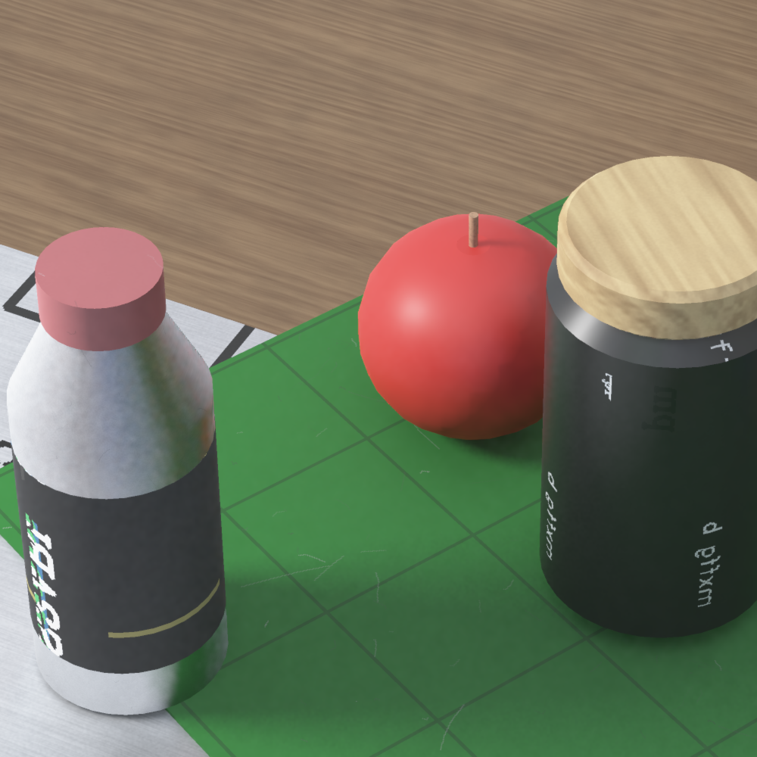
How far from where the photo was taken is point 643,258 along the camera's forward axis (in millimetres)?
809

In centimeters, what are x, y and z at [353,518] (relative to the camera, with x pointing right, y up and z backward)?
(-0.7, -3.8, -91.4)

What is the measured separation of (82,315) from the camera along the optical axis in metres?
0.787

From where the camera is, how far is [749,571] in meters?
0.868

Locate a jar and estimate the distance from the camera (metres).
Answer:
[652,399], 0.817 metres

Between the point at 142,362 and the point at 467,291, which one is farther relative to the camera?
the point at 467,291

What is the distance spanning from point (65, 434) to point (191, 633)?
0.075 meters

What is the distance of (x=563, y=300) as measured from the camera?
0.825 metres

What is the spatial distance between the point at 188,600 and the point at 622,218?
0.143 m

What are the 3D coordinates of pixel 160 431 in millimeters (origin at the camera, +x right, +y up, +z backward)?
(-51, -13, -805)

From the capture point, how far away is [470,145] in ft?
8.511

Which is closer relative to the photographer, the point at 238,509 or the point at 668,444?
the point at 668,444

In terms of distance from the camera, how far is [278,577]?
89.7 cm

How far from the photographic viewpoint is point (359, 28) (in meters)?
2.711

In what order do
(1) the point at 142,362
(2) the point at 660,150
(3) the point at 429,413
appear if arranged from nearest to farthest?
(1) the point at 142,362 → (3) the point at 429,413 → (2) the point at 660,150

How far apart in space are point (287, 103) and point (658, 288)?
185.2cm

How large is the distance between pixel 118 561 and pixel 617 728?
0.439ft

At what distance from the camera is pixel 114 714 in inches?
33.90
